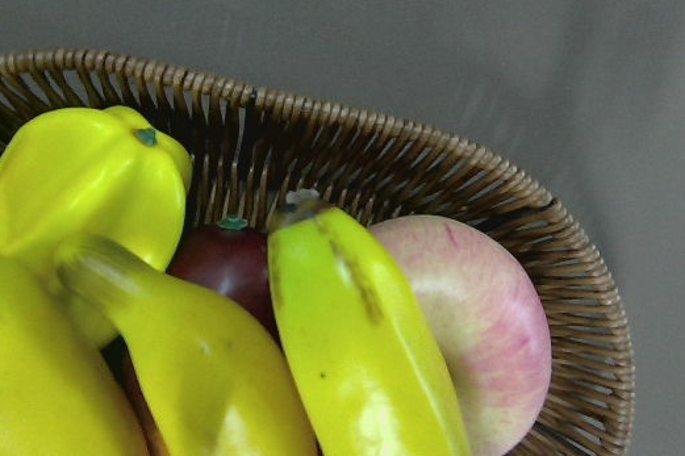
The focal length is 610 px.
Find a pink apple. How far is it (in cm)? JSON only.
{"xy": [476, 295], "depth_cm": 17.6}
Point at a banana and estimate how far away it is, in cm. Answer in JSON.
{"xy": [366, 358], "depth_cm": 14.3}
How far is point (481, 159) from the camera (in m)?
0.200
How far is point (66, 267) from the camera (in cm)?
16.5
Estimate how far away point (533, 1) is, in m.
0.232
